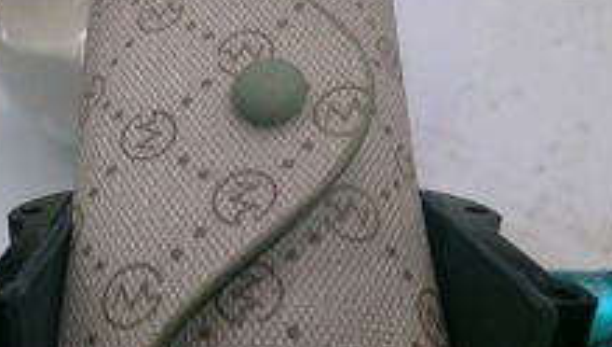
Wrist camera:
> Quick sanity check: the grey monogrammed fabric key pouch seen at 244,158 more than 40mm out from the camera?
yes
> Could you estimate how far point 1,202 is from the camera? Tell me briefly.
239mm or so.
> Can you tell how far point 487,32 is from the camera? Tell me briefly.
Approximately 332mm.
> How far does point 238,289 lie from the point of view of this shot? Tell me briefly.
I'd say 74mm.
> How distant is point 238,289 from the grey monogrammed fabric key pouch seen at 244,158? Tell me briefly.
Roughly 17mm.
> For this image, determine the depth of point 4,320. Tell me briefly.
The depth is 63mm.
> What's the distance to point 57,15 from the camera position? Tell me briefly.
271mm, roughly.
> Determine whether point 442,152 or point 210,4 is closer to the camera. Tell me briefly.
Point 210,4.
